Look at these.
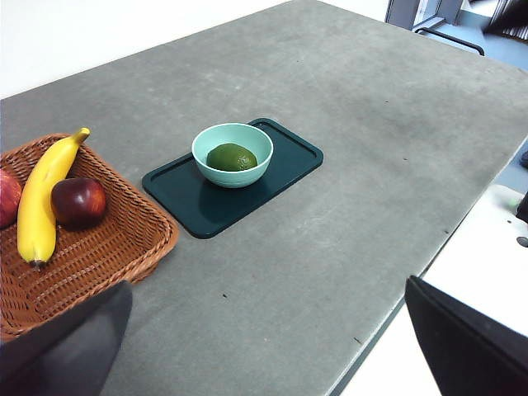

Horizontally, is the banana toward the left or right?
left
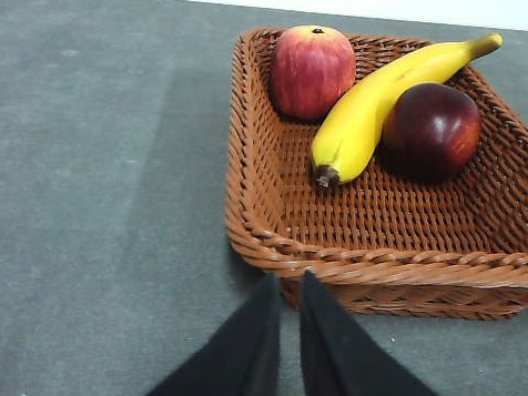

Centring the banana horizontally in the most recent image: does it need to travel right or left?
left
